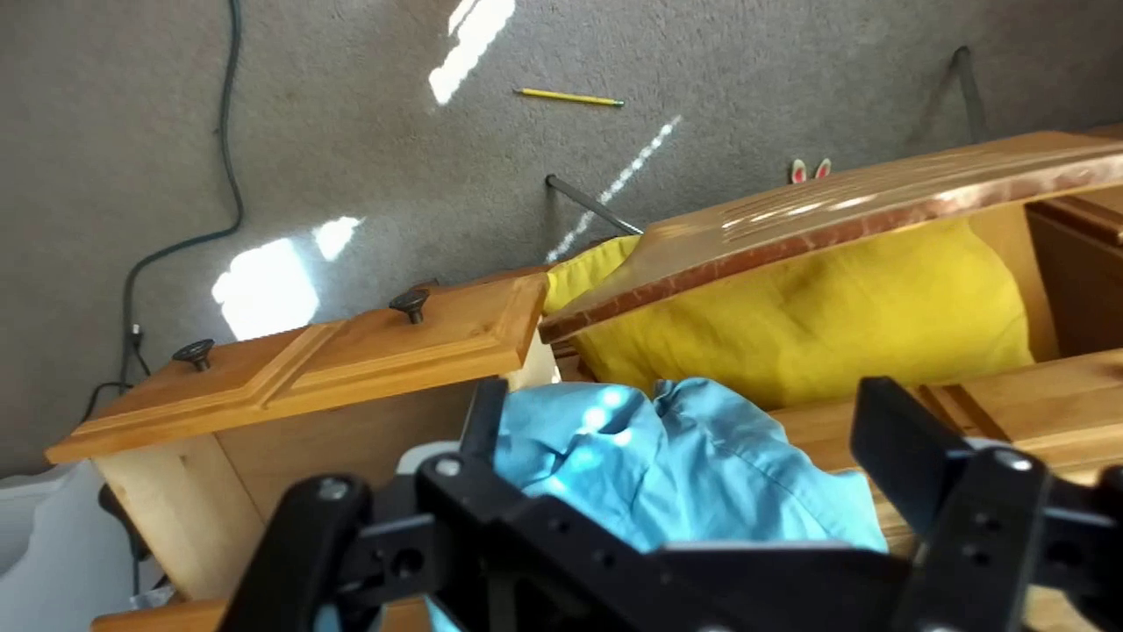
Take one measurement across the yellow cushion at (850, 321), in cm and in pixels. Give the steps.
Actual size ≈ 38.5 cm
Edge pixels: (596, 376), (1016, 286)
Apparent size = √((1016 - 596)² + (376 - 286)²) = 430 px
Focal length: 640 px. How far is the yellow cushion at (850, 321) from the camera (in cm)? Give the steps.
Depth = focal length · actual size / apparent size = 640 · 38.5 / 430 = 57.3 cm
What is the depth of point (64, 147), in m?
1.148
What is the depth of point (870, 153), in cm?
99.2
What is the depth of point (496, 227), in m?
1.122
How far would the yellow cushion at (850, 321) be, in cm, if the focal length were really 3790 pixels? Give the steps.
Depth = focal length · actual size / apparent size = 3790 · 38.5 / 430 = 339.3 cm
